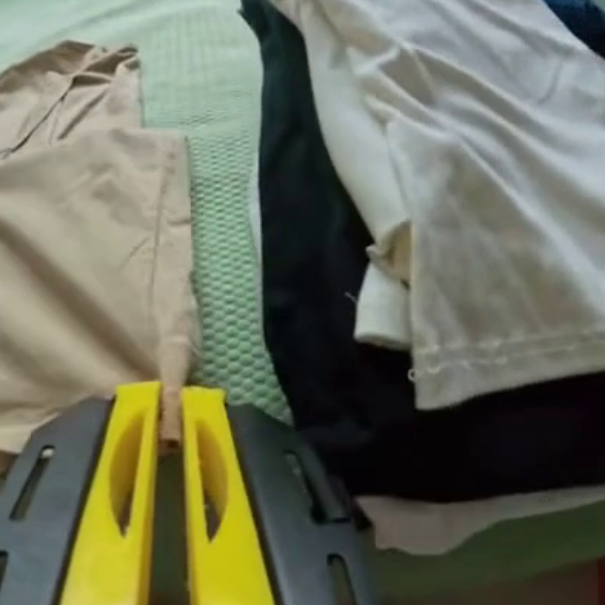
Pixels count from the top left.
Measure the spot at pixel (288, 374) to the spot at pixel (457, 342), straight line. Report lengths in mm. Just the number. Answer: 69
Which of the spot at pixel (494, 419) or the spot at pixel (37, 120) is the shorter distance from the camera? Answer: spot at pixel (494, 419)
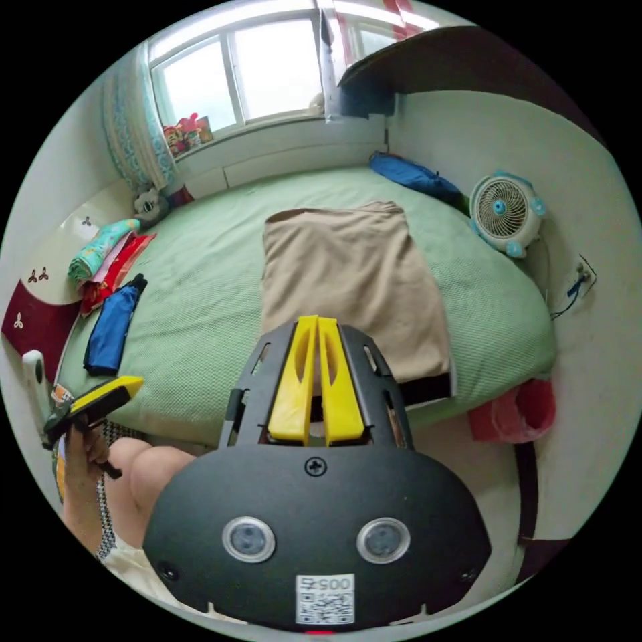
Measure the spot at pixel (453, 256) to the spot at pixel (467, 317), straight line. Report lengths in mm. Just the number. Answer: 198
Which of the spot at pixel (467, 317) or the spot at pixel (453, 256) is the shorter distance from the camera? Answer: spot at pixel (467, 317)
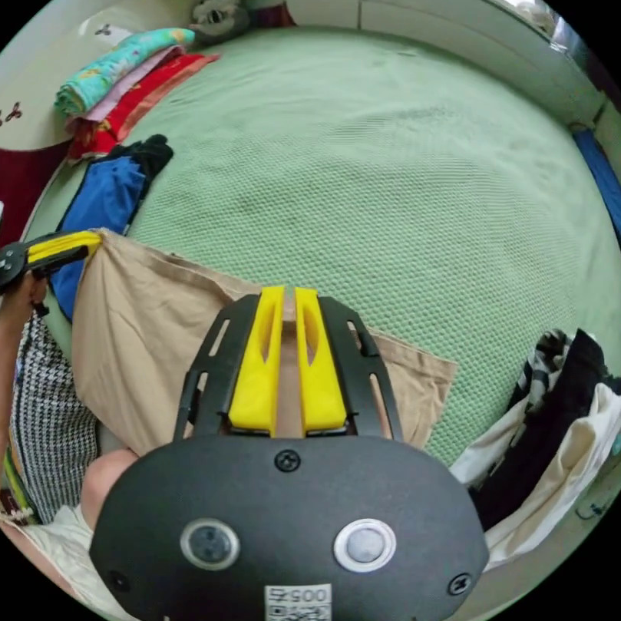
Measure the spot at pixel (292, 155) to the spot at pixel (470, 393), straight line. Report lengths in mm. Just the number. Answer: 355
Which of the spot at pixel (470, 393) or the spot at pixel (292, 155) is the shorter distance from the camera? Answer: spot at pixel (470, 393)
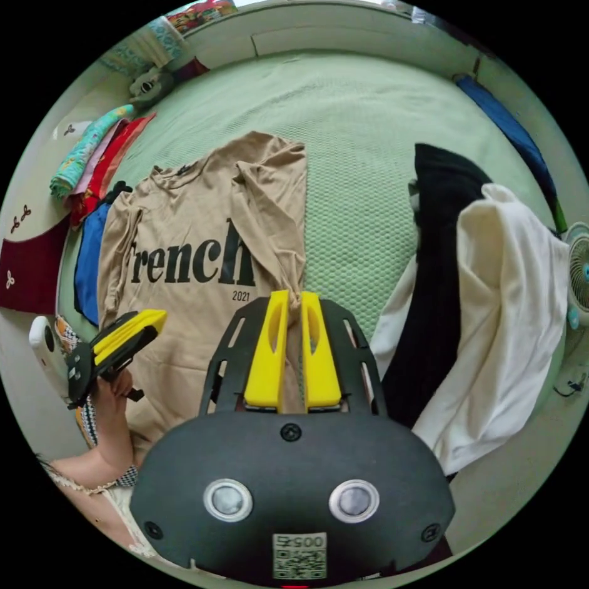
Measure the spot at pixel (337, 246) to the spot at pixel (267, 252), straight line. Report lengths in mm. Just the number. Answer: 82
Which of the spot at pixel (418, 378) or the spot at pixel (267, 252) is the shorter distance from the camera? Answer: spot at pixel (418, 378)
